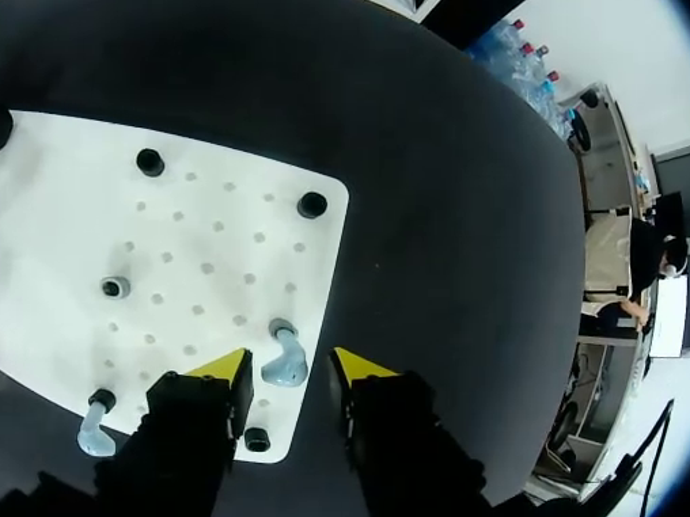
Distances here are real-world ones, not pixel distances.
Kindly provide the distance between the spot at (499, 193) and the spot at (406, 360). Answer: 5.9 in.
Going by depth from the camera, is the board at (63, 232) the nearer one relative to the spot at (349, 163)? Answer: Yes.
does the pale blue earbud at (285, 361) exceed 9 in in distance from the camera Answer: No.
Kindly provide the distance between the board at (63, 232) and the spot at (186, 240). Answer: 2.7 in.
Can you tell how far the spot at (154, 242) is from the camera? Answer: 4.3 in.
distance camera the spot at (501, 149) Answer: 8.5 in.
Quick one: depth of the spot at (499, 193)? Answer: 8.1 in.
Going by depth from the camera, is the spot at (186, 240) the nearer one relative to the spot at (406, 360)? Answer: Yes.
